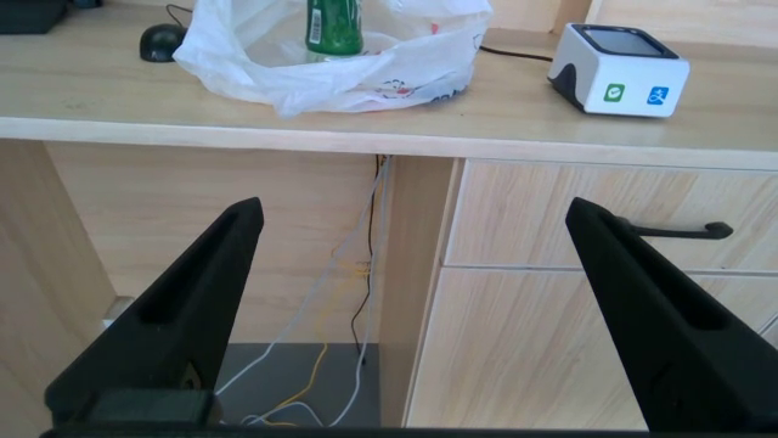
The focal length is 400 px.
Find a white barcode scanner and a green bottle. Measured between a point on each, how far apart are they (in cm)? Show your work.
White barcode scanner: at (616, 73), depth: about 35.0 cm
Green bottle: at (333, 37), depth: about 42.8 cm
Difference in the image plane: about 27.3 cm
Depth difference = 42.8 - 35.0 = 7.8 cm
Straight-line distance = sqrt(difference in the image plane^2 + depth difference^2) = sqrt(27.3^2 + 7.8^2) = 28.4 cm
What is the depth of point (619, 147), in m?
0.355
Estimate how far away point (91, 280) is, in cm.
94.1
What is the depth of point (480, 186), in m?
0.360
